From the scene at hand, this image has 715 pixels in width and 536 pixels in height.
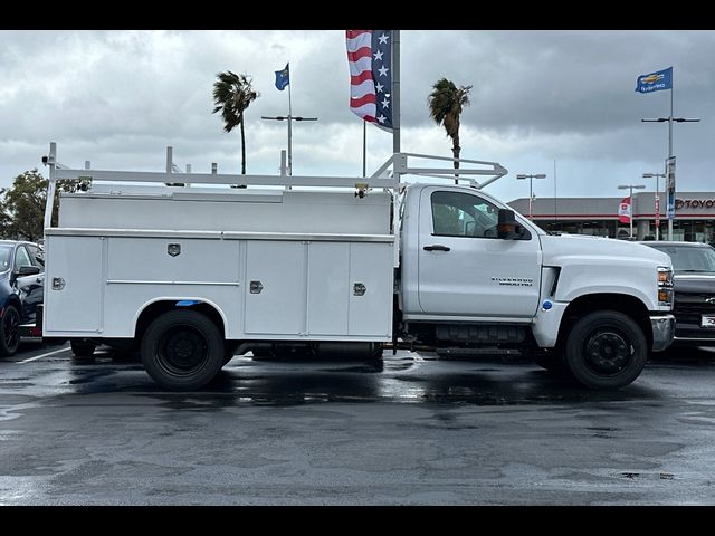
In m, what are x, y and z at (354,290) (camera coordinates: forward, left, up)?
(9.89, 0.03, -0.26)

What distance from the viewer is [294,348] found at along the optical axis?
1012 centimetres

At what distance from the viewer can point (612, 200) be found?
62.2 meters

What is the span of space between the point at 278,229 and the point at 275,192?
1.44ft

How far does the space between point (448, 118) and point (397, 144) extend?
21631 millimetres

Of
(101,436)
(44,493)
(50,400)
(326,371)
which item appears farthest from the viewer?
(326,371)

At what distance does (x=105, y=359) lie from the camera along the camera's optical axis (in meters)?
13.3

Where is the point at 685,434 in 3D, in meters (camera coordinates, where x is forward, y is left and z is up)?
(8.03, -3.06, -1.56)

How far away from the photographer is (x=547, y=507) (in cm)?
566

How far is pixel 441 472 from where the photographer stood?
6551 millimetres

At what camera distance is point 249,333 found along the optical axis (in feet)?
32.5

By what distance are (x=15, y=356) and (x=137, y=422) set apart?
600 cm

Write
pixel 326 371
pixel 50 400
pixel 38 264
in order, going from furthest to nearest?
pixel 38 264
pixel 326 371
pixel 50 400

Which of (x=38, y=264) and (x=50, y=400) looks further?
(x=38, y=264)

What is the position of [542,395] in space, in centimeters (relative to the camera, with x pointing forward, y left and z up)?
(1026, -220, -153)

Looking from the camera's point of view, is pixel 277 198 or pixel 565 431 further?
pixel 277 198

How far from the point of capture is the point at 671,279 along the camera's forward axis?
10.3m

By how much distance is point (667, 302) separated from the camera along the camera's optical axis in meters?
10.2

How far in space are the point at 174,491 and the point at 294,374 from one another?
19.8ft

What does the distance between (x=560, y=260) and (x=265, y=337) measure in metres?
3.56

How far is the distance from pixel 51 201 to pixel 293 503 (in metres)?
5.85

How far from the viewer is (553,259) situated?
10.1 meters

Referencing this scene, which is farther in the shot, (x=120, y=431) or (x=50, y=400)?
(x=50, y=400)
